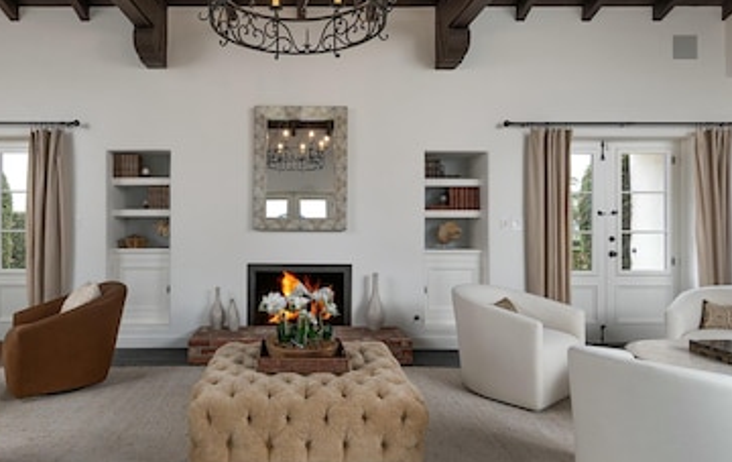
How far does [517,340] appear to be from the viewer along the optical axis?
4.43 meters

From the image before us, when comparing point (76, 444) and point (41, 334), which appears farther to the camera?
point (41, 334)

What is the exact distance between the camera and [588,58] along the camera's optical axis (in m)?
6.67

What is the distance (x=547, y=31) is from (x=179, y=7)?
3.89 metres

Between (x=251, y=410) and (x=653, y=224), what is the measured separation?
5488mm

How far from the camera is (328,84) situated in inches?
250

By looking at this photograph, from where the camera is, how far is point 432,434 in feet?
12.8

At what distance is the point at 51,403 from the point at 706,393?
3997 mm

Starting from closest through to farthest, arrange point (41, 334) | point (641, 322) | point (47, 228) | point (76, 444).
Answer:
point (76, 444)
point (41, 334)
point (47, 228)
point (641, 322)

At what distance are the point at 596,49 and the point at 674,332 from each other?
301 cm

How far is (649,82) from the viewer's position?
674 cm

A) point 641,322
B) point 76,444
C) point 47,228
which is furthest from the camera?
point 641,322

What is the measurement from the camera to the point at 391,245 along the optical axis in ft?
21.3

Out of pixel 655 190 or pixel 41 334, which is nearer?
pixel 41 334

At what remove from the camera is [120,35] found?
610 cm

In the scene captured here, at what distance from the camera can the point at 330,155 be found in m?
6.35

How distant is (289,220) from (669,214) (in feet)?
13.6

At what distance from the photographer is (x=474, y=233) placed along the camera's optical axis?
6930mm

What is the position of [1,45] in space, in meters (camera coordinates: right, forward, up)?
(-3.85, 5.96, 1.95)

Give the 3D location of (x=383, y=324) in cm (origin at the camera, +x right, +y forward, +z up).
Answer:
(15, 637, -95)

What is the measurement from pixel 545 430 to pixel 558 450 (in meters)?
0.33

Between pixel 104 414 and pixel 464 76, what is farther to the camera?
pixel 464 76

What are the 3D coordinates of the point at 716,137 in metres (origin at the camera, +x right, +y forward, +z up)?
(3.56, 6.68, 0.98)
